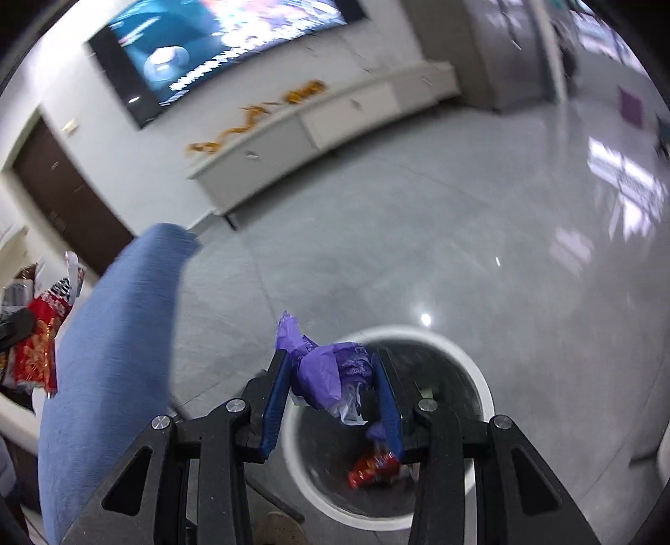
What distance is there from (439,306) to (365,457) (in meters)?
0.40

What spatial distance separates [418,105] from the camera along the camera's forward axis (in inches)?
49.41

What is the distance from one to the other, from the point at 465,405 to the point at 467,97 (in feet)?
6.50

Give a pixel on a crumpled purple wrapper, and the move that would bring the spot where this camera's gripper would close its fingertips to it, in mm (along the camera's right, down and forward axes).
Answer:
(331,369), offset (-1, -4, -23)

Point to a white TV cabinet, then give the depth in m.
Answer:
[335, 113], 1.154 m

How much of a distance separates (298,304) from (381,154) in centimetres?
98.7

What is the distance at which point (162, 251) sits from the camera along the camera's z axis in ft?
1.11

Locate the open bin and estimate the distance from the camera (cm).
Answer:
[469, 361], 25.7 cm

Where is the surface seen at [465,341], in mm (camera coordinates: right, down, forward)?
(306, 114, 521)

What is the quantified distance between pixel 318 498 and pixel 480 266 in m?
0.65

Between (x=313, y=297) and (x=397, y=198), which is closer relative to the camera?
(x=313, y=297)

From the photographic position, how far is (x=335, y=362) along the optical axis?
109 mm

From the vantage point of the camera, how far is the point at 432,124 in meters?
1.32

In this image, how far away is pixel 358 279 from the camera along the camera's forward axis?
2.494 feet

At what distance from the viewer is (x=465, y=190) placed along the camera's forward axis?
0.83 m

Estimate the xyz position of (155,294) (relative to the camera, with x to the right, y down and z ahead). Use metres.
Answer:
(-0.226, 0.003, 0.275)

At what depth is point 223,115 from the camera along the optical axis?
1125 millimetres

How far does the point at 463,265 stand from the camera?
0.64 metres

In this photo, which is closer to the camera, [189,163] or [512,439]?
[512,439]

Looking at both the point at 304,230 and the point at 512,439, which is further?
the point at 304,230

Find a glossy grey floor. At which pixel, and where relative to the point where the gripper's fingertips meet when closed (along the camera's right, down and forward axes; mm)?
(419, 235), offset (280, -216, 647)
